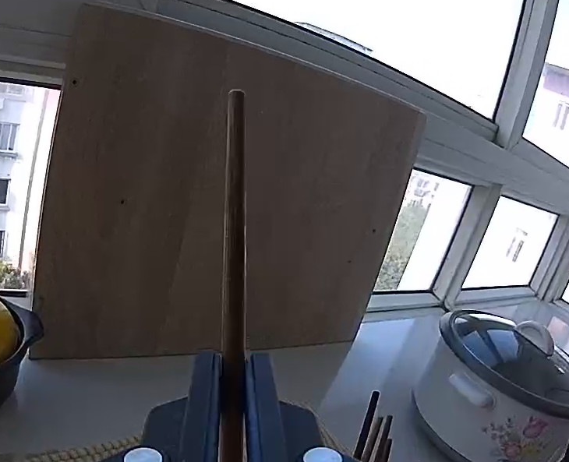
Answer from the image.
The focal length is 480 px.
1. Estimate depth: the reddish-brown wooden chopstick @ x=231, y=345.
0.121 m.
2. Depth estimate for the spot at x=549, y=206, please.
1.324 m.
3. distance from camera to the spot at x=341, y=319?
0.797 m.
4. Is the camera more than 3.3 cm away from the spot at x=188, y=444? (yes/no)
Yes.
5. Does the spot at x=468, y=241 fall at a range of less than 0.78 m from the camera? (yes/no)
No.
